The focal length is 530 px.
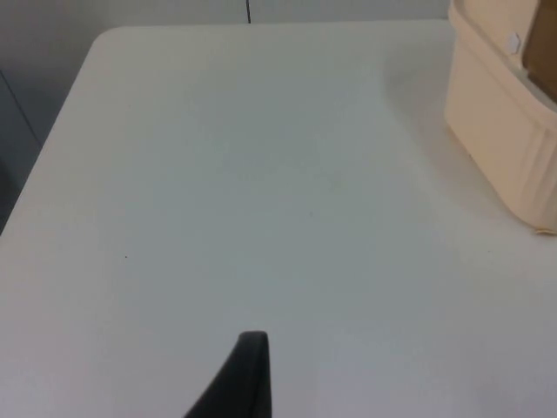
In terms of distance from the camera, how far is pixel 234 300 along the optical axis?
0.44m

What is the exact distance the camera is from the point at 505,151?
47.9 centimetres

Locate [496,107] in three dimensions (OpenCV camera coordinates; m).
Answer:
(0.189, -0.098, 0.475)

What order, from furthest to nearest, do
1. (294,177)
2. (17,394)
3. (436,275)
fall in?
(294,177) > (436,275) > (17,394)

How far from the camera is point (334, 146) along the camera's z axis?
57.0cm

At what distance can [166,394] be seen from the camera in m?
0.39

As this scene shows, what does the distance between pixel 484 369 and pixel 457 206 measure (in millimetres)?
166

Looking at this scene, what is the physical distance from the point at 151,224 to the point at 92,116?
19.6cm

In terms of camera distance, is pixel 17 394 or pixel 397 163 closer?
pixel 17 394

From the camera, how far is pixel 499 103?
18.34 inches

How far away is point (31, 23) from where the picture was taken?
762 millimetres

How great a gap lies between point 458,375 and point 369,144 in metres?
0.26

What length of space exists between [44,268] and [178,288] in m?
0.12

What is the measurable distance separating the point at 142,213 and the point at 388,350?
0.26 m

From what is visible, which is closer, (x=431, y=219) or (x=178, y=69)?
(x=431, y=219)

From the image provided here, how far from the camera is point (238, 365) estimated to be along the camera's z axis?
10.0cm

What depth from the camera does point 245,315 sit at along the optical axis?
0.43m

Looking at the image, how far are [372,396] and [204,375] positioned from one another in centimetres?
12.2

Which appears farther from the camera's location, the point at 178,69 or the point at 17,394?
the point at 178,69

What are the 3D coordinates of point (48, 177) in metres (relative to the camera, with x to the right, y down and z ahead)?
(-0.240, -0.042, 0.552)

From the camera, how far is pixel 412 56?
682mm

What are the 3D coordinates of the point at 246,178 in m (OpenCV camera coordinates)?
(-0.036, -0.041, 0.541)

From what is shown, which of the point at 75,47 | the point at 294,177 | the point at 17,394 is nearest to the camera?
the point at 17,394
